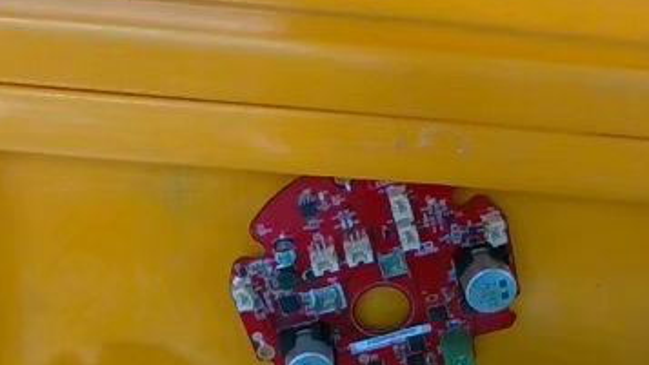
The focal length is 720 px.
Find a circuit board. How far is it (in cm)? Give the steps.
Position in the image: (317, 256)
Edges: (231, 287), (517, 287)
Size in the image = 517 - 231 = 286 px
Physical size ≈ 8.9 cm
Depth = focal length * physical size / size in the image = 720 * 8.9 / 286 = 22.4 cm
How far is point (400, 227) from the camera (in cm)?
22.1
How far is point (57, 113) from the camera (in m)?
0.158
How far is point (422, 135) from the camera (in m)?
0.162
